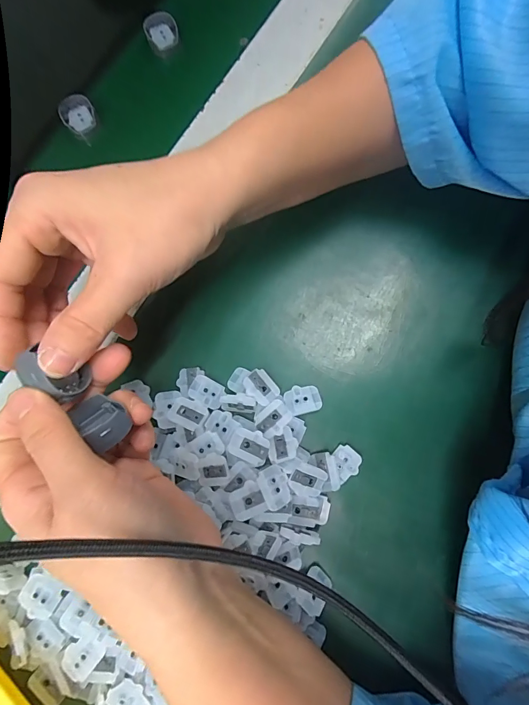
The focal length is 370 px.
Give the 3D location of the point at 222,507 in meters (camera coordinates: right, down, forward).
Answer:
(-0.022, 0.083, 0.199)

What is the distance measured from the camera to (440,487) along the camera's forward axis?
216 mm

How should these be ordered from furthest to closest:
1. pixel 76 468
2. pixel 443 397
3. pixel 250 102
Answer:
pixel 250 102, pixel 443 397, pixel 76 468

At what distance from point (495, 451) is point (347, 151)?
0.183 m

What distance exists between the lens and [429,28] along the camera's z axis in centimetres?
17.6

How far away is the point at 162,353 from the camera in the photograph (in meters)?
0.242

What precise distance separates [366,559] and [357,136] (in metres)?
0.230

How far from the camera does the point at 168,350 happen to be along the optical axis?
0.802ft

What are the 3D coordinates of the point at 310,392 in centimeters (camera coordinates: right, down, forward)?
(2.8, 2.4, 22.6)

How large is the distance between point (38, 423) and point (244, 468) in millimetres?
107

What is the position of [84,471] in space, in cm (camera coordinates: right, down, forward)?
(-6.6, 4.4, 13.6)

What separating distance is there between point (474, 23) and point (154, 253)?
0.186 meters

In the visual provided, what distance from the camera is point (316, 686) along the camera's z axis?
0.512ft

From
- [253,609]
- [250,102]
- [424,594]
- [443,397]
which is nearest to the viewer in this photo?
[253,609]

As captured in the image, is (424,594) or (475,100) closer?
(475,100)

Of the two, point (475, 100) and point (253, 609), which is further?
point (475, 100)

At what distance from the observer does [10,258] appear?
15.0cm

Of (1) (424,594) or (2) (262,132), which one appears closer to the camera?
(2) (262,132)

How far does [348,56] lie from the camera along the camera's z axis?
19.0 cm

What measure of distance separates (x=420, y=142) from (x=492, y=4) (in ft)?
0.199

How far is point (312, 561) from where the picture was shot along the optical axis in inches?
8.28

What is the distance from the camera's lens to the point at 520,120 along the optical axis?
0.171 m
